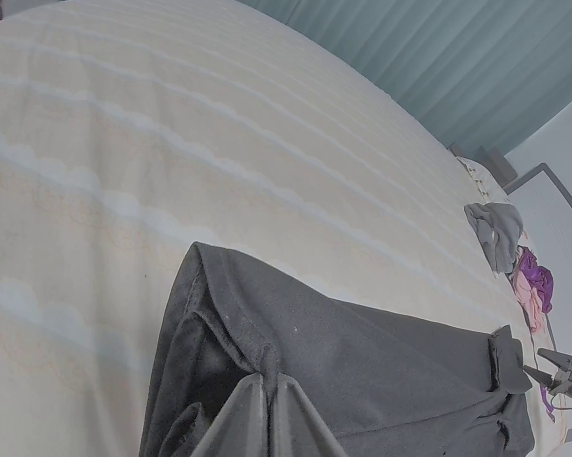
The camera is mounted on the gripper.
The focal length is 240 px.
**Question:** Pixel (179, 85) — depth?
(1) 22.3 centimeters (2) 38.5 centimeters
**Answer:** 1

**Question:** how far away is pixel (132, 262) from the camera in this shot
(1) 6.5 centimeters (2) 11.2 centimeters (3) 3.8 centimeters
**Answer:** 2

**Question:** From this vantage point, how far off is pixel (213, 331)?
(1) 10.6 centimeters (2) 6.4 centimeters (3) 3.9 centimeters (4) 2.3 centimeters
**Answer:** 1

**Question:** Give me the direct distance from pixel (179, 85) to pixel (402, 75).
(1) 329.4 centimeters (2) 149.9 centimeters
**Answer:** 2

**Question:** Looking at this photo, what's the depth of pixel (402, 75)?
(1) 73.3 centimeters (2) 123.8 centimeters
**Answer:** 2

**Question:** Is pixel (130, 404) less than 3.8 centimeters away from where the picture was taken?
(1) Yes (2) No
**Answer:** 2

